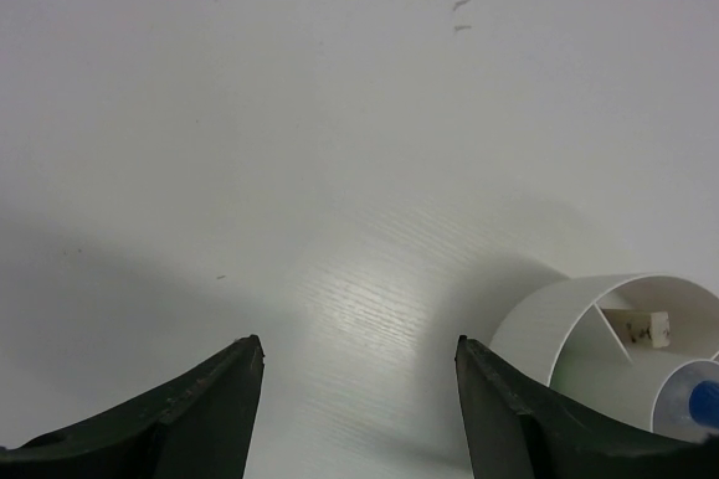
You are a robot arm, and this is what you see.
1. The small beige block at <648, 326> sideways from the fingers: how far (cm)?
16.0 centimeters right.
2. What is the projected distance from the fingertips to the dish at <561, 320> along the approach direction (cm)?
The dish at <561, 320>: 6.7 centimeters.
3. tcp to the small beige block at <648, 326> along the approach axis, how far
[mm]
Something like 77 millimeters.
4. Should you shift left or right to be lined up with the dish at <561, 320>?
It's right for the dish at <561, 320>.
